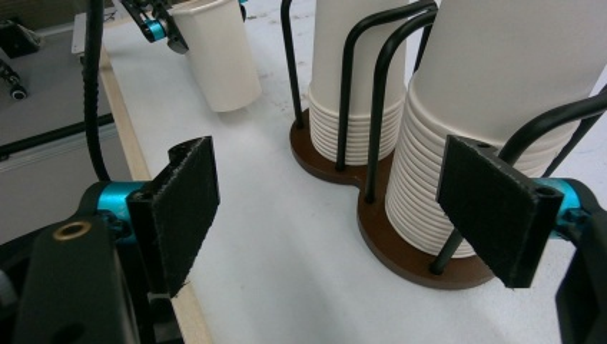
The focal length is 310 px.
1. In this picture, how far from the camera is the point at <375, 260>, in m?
0.209m.
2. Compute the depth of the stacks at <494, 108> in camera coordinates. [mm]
119mm.
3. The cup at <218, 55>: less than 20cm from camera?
No.
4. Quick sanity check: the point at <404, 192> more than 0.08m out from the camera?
Yes.
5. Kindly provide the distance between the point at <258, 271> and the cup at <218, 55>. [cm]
17.7cm.
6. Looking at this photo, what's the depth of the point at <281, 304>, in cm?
19.3cm.
